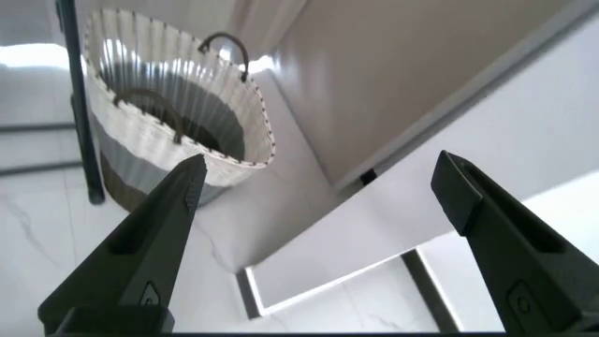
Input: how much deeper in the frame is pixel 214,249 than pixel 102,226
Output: Approx. 0.153 meters.
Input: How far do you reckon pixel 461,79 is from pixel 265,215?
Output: Approx. 0.845 meters.
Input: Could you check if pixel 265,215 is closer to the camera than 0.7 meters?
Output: No.
